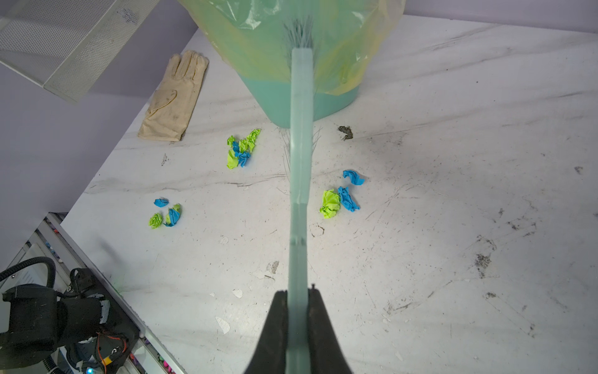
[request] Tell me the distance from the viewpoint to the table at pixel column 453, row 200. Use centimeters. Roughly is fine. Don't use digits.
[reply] Thirty centimetres.
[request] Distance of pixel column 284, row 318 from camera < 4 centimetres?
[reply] Nope.
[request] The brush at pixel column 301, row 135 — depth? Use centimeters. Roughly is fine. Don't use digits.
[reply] Nine centimetres.
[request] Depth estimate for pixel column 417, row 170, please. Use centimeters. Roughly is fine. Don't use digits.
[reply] Thirty-two centimetres.
